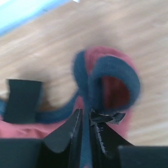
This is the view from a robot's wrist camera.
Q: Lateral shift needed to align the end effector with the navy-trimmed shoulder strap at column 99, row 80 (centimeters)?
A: 1.1 centimeters to the right, more or less.
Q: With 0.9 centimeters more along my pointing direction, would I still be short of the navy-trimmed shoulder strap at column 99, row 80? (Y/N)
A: Y.
